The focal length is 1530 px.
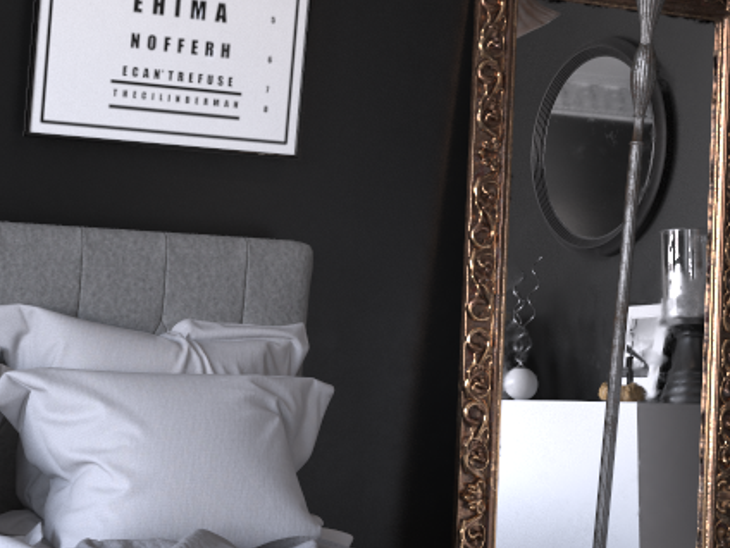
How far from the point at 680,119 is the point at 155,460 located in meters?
2.21

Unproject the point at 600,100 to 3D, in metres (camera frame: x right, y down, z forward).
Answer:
(0.69, -0.52, 4.65)

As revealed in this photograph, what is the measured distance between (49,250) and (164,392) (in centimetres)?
57

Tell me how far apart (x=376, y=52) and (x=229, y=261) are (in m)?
0.78

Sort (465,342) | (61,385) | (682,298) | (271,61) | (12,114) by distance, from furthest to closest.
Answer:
1. (682,298)
2. (465,342)
3. (271,61)
4. (12,114)
5. (61,385)

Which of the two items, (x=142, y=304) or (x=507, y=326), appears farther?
(x=507, y=326)

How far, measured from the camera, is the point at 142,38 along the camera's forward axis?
3.98m

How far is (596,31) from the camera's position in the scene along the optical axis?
4648 mm

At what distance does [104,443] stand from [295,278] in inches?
37.0

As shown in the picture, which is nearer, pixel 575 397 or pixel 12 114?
pixel 12 114

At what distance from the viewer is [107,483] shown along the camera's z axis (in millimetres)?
3318

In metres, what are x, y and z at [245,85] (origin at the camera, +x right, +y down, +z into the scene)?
(-0.32, -0.51, 4.13)

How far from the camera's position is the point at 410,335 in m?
4.50

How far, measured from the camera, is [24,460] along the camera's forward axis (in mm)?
3672

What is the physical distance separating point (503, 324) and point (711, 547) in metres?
1.00

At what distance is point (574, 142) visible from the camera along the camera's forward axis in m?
4.61

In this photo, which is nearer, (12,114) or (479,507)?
(12,114)

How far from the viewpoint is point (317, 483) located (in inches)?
173

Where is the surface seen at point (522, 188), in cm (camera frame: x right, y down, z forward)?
(45, -25, 453)

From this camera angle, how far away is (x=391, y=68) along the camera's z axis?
4386 millimetres

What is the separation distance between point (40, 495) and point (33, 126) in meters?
0.95

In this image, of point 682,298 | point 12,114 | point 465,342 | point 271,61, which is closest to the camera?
point 12,114

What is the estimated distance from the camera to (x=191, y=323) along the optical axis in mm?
3962
